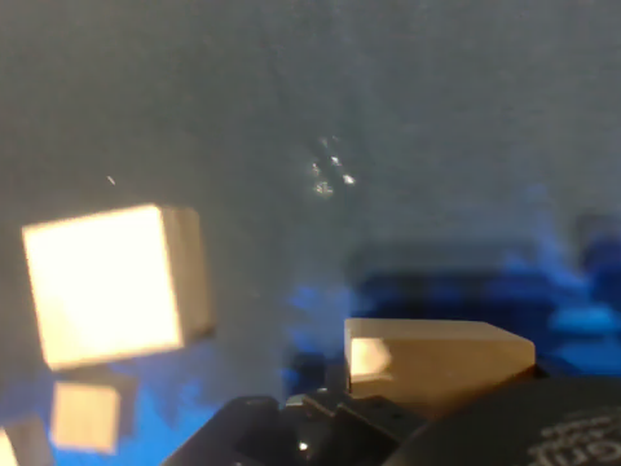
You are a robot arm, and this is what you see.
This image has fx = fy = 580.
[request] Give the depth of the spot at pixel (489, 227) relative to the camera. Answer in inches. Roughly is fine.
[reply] 12
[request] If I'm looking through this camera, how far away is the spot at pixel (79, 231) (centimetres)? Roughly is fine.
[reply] 25
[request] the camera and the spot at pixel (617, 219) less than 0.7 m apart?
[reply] Yes
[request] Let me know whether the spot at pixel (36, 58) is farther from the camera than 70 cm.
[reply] No
